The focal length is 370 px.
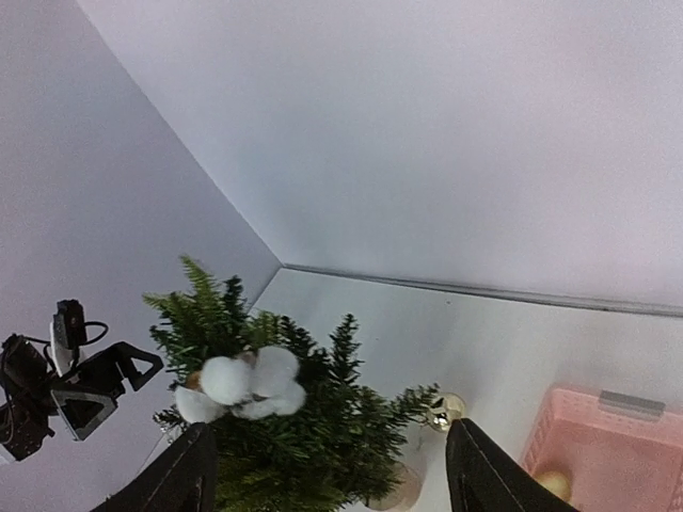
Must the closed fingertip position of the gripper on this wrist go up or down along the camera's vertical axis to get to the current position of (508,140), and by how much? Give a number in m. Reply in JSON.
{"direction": "up", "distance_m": 0.186}

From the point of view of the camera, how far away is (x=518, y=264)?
1.697 feet

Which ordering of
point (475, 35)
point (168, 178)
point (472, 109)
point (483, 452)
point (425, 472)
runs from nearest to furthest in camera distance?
point (483, 452) < point (475, 35) < point (472, 109) < point (425, 472) < point (168, 178)

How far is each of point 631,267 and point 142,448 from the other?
1.002 metres

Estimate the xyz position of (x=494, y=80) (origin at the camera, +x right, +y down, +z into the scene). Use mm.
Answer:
(168, -184, 329)

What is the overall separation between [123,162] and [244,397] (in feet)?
2.135

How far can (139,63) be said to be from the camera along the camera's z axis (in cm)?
58.7

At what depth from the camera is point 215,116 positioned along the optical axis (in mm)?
615

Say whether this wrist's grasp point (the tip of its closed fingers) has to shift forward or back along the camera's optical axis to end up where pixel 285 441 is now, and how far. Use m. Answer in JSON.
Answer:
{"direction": "forward", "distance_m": 0.123}

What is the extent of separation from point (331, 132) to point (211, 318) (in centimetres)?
36.0

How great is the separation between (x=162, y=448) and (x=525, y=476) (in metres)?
0.860

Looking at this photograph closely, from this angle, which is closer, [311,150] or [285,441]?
[285,441]

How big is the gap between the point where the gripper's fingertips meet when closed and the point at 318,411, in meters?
0.142

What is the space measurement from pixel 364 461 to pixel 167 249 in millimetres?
652

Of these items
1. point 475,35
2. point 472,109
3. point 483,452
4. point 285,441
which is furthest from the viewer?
point 472,109

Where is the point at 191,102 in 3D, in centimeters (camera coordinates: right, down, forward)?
(-26.7, -28.8, 61.3)

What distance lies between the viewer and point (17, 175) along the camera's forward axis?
485mm

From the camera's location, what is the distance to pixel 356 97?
44.4cm

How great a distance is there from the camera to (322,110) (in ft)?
1.605

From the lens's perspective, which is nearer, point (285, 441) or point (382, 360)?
point (285, 441)

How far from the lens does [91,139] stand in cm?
58.6

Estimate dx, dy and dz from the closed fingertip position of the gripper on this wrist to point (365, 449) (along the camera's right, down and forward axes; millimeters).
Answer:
(22, 79, 133)

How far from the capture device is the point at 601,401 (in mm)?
309

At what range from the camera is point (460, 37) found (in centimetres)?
31.2

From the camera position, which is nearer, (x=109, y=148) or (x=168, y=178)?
(x=109, y=148)

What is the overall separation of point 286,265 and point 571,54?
81.3 cm

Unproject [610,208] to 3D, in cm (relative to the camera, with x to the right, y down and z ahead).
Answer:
(33.3, -5.8, 35.3)
